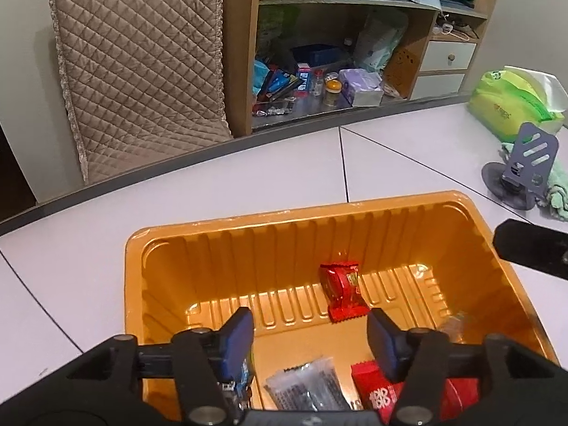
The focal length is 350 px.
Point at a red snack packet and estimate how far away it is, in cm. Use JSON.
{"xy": [339, 278], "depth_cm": 27.0}
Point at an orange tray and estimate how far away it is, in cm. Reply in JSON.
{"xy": [429, 261], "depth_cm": 31.1}
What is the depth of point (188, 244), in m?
0.229
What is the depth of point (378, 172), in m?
0.396
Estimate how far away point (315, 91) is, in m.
0.998
